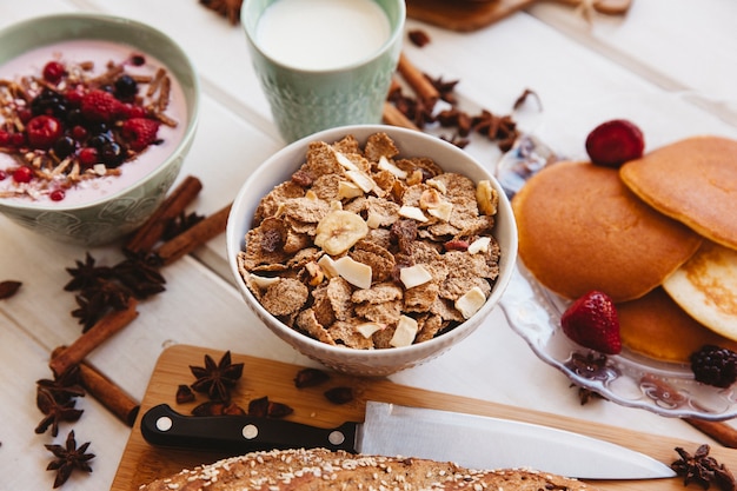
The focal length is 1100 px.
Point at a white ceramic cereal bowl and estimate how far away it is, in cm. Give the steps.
Location: (407, 148)
Edges: (228, 217), (509, 280)
Size in the image = √((509 − 228)² + (280 − 217)²) = 288 px
Actual size ≈ 13.9 cm
Distance from the camera = focal length × actual size ÷ size in the image = 1100 × 13.9 ÷ 288 = 53.1 cm
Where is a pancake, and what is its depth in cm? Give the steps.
Location: (595, 234)
Edges: (512, 204), (682, 263)
Size in the image = √((682 − 512)² + (263 − 204)²) = 180 px
Actual size ≈ 9.5 cm
Distance from the camera = focal length × actual size ÷ size in the image = 1100 × 9.5 ÷ 180 = 58.1 cm
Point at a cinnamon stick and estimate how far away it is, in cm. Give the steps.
Location: (93, 338)
Edges: (52, 370), (137, 304)
Size in the image = √((137 − 52)² + (370 − 304)²) = 108 px
Actual size ≈ 5.7 cm
Distance from the camera = focal length × actual size ÷ size in the image = 1100 × 5.7 ÷ 108 = 58.1 cm
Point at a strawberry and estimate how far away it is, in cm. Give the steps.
Location: (593, 323)
Edges: (575, 302), (618, 352)
Size in the image = √((618 − 575)² + (352 − 302)²) = 66 px
Actual size ≈ 3.4 cm
Distance from the camera = focal length × actual size ÷ size in the image = 1100 × 3.4 ÷ 66 = 56.7 cm
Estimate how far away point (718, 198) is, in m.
0.576
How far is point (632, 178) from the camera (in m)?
0.591
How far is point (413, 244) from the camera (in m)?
0.528
